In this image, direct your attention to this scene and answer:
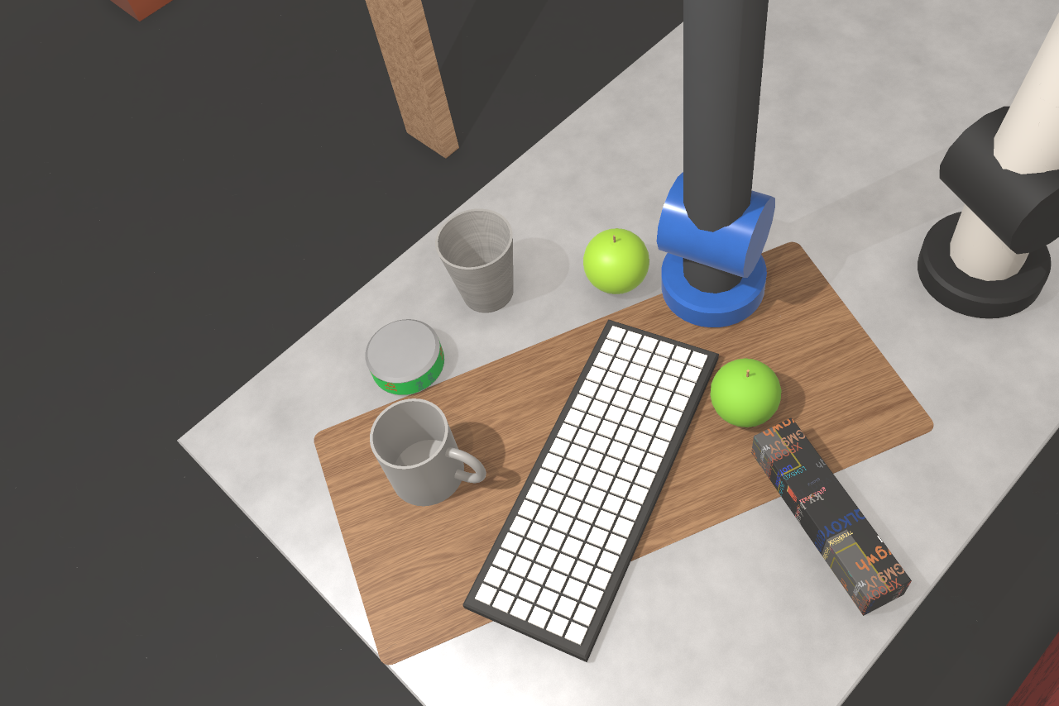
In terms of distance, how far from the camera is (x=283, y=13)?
108.83 inches

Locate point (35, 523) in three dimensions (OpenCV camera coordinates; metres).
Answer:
(-0.994, 0.344, 1.946)

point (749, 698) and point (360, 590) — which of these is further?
point (360, 590)

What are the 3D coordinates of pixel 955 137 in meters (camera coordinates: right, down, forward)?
(0.524, -0.265, 1.190)

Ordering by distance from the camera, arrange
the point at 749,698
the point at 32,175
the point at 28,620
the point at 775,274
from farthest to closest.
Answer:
the point at 32,175 → the point at 28,620 → the point at 775,274 → the point at 749,698

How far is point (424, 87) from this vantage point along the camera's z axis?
7.139ft

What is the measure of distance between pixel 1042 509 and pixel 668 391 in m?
1.042

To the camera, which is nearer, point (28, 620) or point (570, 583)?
point (570, 583)

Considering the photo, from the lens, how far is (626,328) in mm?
1079

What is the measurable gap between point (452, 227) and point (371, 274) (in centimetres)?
113.1

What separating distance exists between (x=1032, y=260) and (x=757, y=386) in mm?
347

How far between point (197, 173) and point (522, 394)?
5.540ft

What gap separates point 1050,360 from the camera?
3.306ft

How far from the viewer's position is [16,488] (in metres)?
1.997

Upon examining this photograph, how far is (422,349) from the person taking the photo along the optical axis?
107.3 cm

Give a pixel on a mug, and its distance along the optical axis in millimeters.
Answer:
(414, 444), 1044 millimeters

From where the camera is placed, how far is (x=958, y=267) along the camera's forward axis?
3.419 feet

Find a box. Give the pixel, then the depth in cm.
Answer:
[830,517], 90.5 cm

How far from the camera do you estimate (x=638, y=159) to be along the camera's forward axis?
123.6 cm
